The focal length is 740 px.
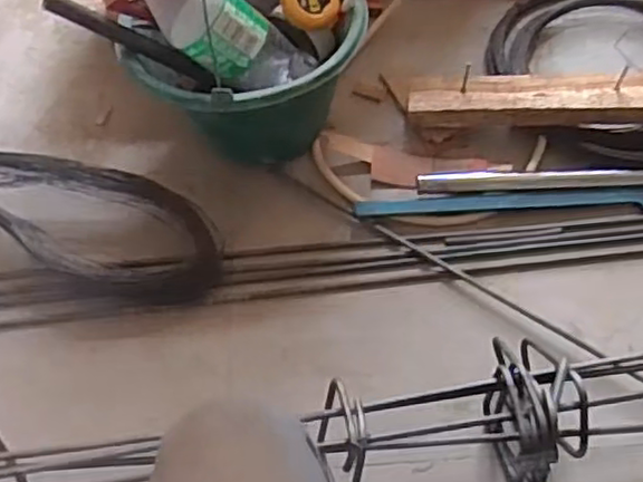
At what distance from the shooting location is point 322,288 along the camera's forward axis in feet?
2.827

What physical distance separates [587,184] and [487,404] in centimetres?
30.4

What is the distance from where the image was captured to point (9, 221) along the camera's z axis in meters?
0.863

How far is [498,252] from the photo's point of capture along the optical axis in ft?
2.868

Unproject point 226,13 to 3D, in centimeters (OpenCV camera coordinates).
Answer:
(-9.7, -23.6, 76.8)

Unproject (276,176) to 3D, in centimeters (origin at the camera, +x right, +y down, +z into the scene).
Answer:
(-5.6, -8.4, 96.0)

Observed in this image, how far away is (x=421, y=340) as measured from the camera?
0.813 meters

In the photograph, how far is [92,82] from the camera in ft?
3.417

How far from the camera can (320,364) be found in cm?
81.5

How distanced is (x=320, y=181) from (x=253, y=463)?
47.1 cm

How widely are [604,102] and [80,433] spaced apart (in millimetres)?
700

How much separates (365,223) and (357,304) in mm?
105

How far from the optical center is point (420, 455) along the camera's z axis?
76.1 cm

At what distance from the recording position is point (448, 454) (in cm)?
76.4

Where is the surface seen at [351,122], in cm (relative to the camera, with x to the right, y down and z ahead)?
(4.1, -15.7, 96.8)

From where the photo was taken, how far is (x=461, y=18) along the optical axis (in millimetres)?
1035

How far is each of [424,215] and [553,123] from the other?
0.196m

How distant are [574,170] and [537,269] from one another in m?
0.133
